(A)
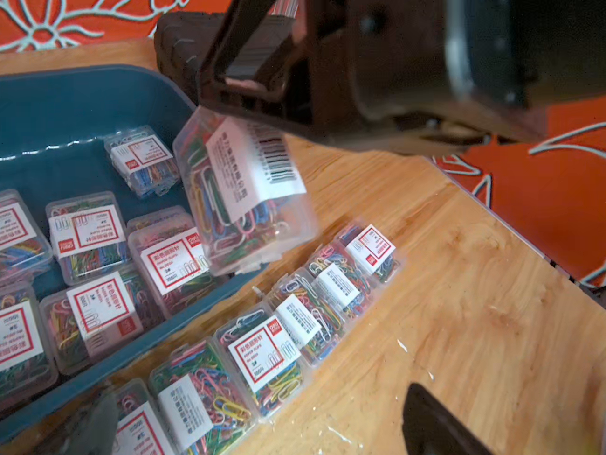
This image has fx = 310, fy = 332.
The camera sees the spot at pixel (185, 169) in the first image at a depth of 172mm.
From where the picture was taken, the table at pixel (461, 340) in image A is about 347mm away.
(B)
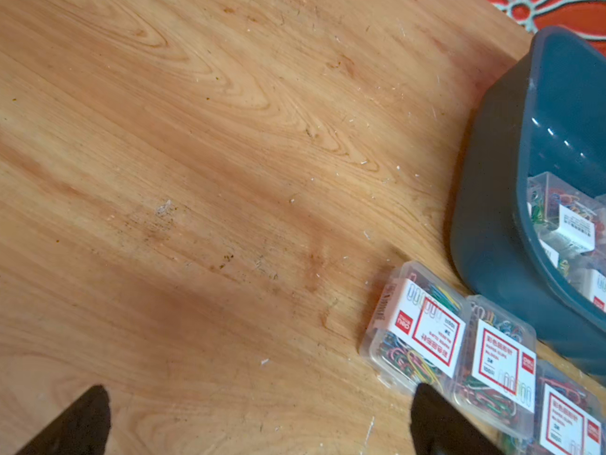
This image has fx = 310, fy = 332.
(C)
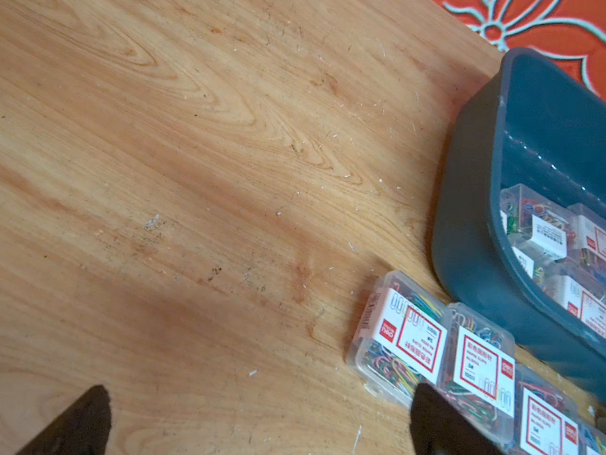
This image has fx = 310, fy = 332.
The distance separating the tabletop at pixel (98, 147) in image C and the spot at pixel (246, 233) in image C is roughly 109mm.
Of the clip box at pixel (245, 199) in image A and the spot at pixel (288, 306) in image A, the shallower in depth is the clip box at pixel (245, 199) in image A.
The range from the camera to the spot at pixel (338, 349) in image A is 286mm.
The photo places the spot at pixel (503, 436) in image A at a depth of 303mm.
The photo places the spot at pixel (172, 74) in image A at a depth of 376mm.
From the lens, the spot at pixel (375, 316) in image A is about 323mm away.
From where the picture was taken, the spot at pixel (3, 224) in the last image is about 149mm away.
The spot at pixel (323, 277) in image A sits 289mm from the camera.
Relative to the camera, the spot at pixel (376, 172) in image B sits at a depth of 262mm.
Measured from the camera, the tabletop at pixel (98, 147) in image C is 185mm away.
